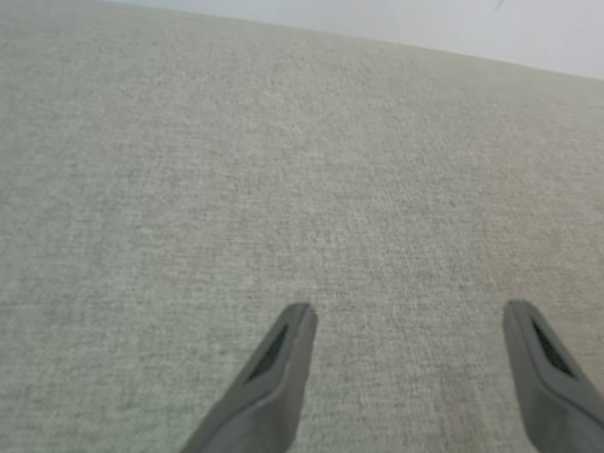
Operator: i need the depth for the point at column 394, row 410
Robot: approx. 10.5 cm
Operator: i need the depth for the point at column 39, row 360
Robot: approx. 11.1 cm
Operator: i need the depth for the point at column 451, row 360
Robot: approx. 11.5 cm
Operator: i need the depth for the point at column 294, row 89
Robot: approx. 21.5 cm
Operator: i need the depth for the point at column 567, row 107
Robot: approx. 24.2 cm
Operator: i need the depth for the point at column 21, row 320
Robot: approx. 11.8 cm
